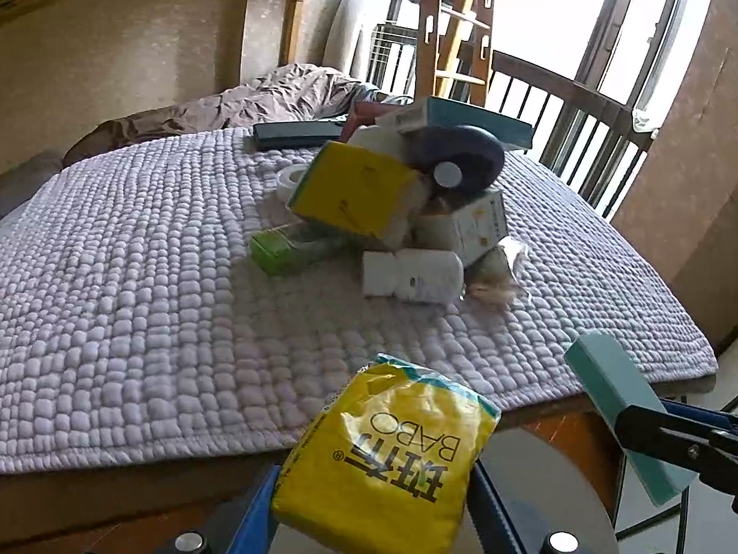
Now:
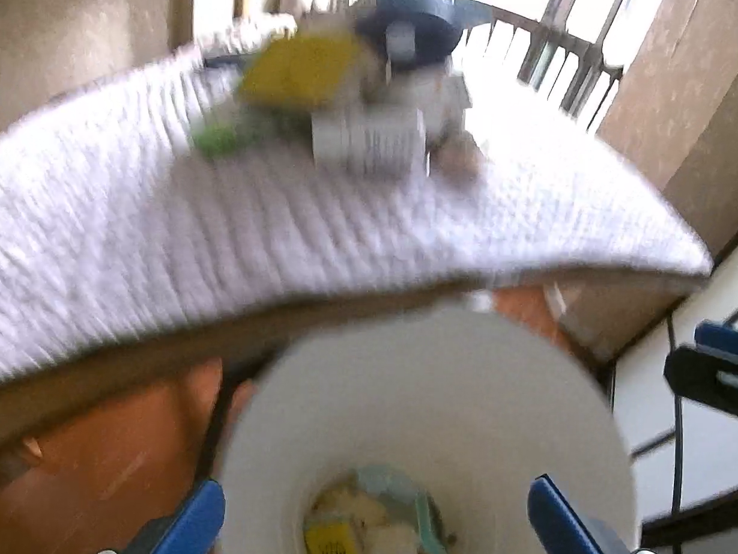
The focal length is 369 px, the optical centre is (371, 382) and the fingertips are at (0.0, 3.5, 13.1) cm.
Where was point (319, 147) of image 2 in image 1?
[369, 283]
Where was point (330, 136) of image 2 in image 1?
[379, 272]
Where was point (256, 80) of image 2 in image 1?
[313, 199]
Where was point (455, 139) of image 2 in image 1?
[487, 269]
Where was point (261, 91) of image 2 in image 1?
[317, 211]
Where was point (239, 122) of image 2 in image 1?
[294, 232]
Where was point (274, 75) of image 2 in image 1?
[330, 200]
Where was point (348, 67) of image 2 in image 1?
[398, 200]
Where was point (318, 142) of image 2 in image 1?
[368, 277]
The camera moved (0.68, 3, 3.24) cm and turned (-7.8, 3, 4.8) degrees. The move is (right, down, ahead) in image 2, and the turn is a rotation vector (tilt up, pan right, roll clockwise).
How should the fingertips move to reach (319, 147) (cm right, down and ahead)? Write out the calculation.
In image 1: (369, 283)
Lens distortion: too large to triangulate
Depth ≈ 15.0 cm
Right of the camera ≈ -2.5 cm
Down from the camera ≈ -11.2 cm
From the fingertips = (right, down, depth) − fingertips = (-2.5, -11.2, 15.0) − (0.0, 3.5, 13.1) = (-2.5, -14.7, 1.9) cm
Between the fingers? no
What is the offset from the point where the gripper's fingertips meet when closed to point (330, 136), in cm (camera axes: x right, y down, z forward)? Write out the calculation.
In image 1: (379, 272)
Lens distortion: too large to triangulate
Depth ≈ 14.4 cm
Right of the camera ≈ -1.9 cm
Down from the camera ≈ -11.5 cm
From the fingertips = (right, down, depth) − fingertips = (-1.9, -11.5, 14.4) − (0.0, 3.5, 13.1) = (-1.9, -15.0, 1.3) cm
Between the fingers? no
